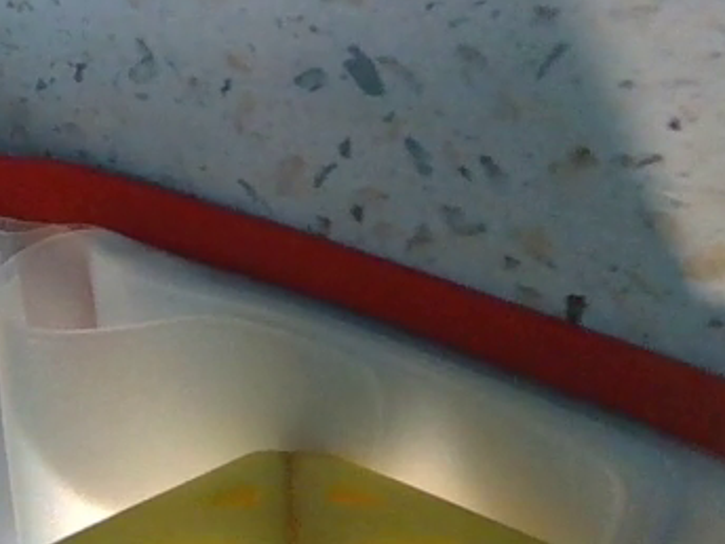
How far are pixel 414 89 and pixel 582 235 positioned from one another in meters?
0.020

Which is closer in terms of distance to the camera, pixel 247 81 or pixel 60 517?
pixel 247 81

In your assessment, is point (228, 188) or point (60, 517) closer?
point (228, 188)

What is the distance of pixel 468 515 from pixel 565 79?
39 mm

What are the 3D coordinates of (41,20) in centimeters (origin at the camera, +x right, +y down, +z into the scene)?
(-3.8, -3.0, 9.2)

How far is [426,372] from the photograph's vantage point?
8.4 cm

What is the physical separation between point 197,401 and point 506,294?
38mm

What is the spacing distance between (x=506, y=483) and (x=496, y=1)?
46 millimetres

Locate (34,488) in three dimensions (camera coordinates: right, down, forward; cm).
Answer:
(-4.6, 3.0, 11.4)

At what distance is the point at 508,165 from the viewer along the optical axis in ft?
0.247

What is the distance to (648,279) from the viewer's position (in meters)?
0.075

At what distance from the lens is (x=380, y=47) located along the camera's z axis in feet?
0.247

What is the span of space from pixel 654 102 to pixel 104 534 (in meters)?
0.059

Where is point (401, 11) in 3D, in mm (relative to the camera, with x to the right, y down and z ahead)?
(3, -23, 73)

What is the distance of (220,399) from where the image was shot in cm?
9.5

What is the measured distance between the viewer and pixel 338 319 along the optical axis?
3.44 inches

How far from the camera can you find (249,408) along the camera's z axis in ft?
0.308

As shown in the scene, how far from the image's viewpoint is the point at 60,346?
0.101 meters

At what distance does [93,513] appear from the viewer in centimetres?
11.1

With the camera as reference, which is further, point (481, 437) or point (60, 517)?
point (60, 517)

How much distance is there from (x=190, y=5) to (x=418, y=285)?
37 mm
